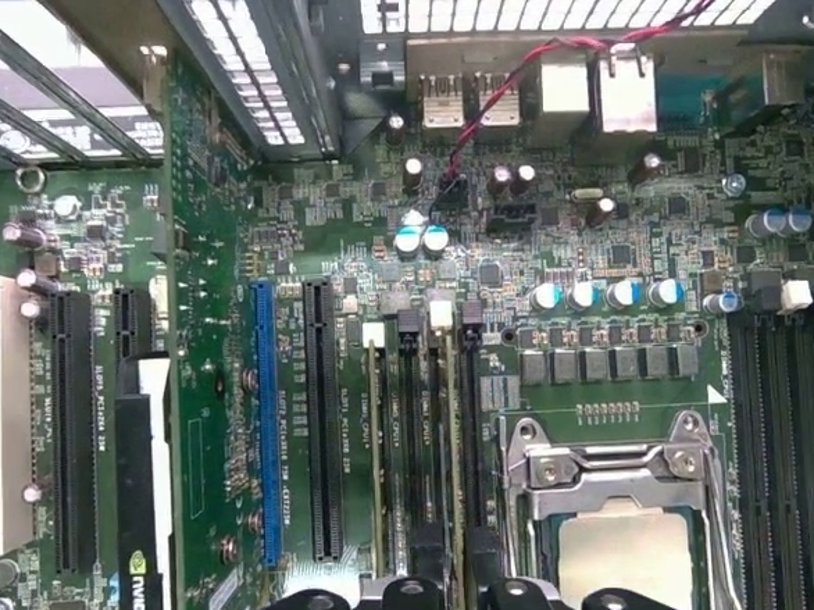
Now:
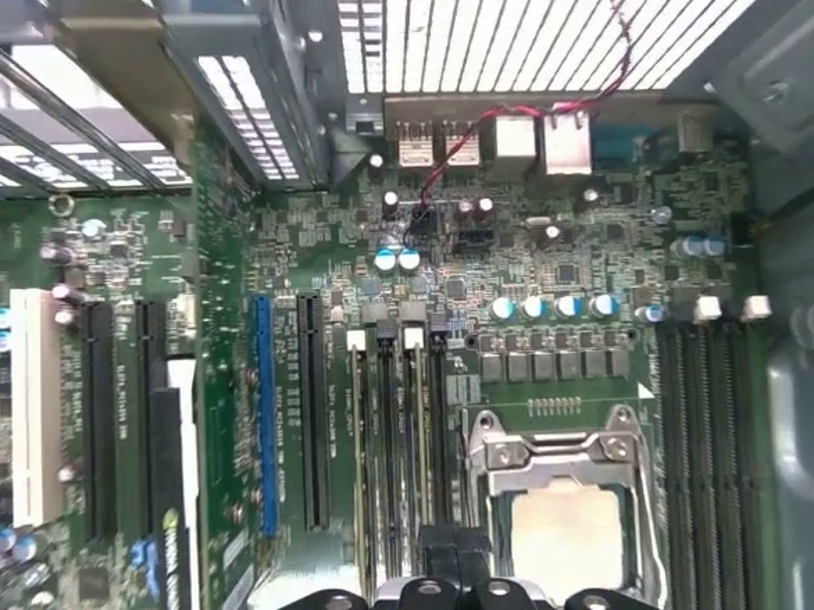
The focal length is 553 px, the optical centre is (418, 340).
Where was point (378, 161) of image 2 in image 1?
[398, 123]
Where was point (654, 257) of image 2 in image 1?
[726, 236]
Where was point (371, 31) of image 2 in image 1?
out of view
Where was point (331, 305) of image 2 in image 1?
[343, 293]
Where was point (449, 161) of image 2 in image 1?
[483, 121]
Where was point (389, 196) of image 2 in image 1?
[411, 164]
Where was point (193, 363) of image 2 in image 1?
[167, 363]
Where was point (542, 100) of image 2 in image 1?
[600, 38]
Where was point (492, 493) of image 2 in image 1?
[535, 517]
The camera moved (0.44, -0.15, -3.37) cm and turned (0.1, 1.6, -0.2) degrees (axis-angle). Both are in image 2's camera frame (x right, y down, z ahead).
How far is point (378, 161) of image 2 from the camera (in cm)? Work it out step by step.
Same point in image 1: (398, 123)
Lens distortion: small
Corrected for the turn = (398, 123) rotated by (-0.1, -1.6, 0.2) degrees = (383, 124)
Disparity in y = 124 - 161 = -37 px
Pixels from centre = 124 - 340 = -216 px
Depth = (focal length * move down - pixels from centre * move ahead) / disparity = (553 * (-0.15) - (-216) * (-3.37)) / (-37) = (-82.95 - 727.92) / (-37) = -810.87 / (-37) = 21.9 cm
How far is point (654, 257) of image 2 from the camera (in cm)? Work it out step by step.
Same point in image 1: (726, 236)
Lens distortion: small
Corrected for the turn = (726, 236) rotated by (-0.1, -1.6, 0.2) degrees = (706, 240)
Disparity in x = 706 - 654 = 52 px
Pixels from centre = 706 - 418 = 288 px
Depth = (focal length * move right - pixels from centre * move ahead) / disparity = (553 * 0.44 - 288 * (-3.37)) / 52 = (243.32 - (-970.56)) / 52 = 1213.88 / 52 = 23.3 cm
